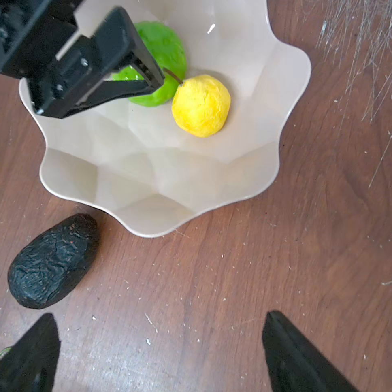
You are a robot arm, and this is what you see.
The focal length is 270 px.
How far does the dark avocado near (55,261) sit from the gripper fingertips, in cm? 16.6 cm
